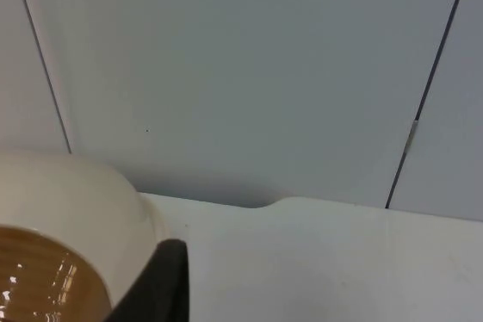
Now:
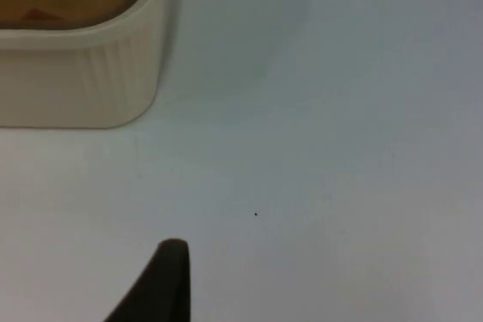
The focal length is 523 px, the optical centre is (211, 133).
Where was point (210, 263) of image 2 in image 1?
out of view
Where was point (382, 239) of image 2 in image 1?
out of view
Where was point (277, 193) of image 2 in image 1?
out of view
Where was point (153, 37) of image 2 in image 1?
out of view
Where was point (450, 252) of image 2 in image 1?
out of view
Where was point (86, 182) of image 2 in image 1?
out of view
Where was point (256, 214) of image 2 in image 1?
out of view
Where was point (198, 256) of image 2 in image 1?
out of view
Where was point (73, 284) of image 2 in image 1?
out of view
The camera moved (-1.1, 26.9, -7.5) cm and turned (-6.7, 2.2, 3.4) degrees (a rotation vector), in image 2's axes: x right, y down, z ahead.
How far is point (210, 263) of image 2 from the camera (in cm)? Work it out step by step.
In image 1: out of view, so can't triangulate
Depth by eye: about 41.9 cm
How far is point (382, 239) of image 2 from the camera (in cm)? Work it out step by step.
In image 1: out of view, so can't triangulate
Depth by eye: about 42.7 cm
